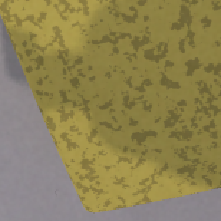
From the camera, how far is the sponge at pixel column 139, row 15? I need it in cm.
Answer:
About 11.9cm.
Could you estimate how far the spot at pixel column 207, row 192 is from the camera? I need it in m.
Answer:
0.187m from the camera.
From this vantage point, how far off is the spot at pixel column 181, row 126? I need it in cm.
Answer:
Somewhere near 13.6cm.
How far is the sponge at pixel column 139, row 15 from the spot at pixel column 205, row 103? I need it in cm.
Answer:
Around 3.3cm.
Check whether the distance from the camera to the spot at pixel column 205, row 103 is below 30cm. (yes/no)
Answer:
yes
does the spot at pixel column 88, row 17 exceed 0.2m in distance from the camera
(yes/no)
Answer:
no
